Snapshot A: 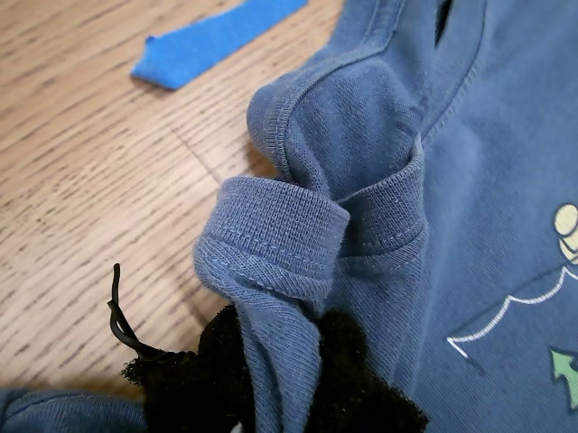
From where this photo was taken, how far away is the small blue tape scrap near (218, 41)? Approximately 107 mm.
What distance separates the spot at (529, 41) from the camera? Somewhere near 116 mm.
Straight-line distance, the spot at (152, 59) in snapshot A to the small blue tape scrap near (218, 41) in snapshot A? Just about 23 mm.
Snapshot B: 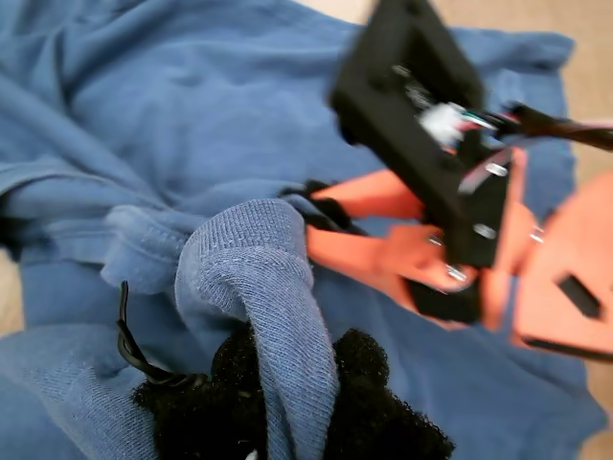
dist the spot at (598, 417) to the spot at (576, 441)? About 22 mm.
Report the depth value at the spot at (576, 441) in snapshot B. About 210 mm from the camera.
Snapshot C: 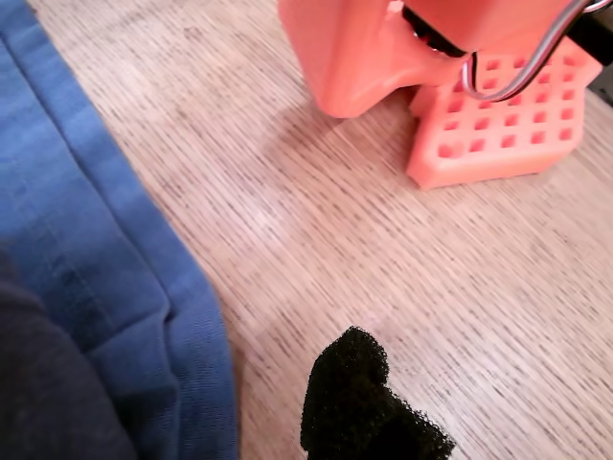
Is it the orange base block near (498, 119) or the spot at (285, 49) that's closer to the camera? The orange base block near (498, 119) is nearer the lens.
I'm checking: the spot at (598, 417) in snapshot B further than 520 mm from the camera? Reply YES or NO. NO
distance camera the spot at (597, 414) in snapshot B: It's about 213 mm away.
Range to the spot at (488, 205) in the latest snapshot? It's 141 mm away.
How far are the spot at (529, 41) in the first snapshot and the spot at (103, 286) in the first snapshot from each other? approx 165 mm
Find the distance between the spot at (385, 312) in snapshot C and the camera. 123 mm or so.
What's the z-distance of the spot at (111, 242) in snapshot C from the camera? Somewhere near 126 mm.
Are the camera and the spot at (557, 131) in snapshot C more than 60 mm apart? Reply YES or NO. YES
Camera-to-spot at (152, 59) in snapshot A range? Its depth is about 102 mm.
